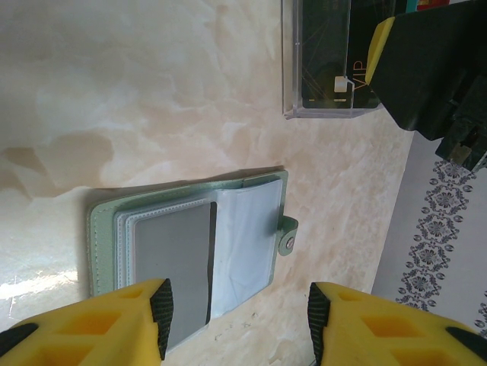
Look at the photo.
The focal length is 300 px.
- Turning the photo upside down by flipping it top to bottom, on which side would the grey card near (170, 267) appear, left or right?
Options: right | left
- left
- If you guide a person sharing the camera's view toward the grey card near (170, 267) by clock directions, with 12 straight ahead, is it closer to 3 o'clock or 9 o'clock?
Options: 9 o'clock | 3 o'clock
- 9 o'clock
- To hide the part of the card holder near (103, 243), which half of the photo should you cover, the left or right?
Options: right | left
- left
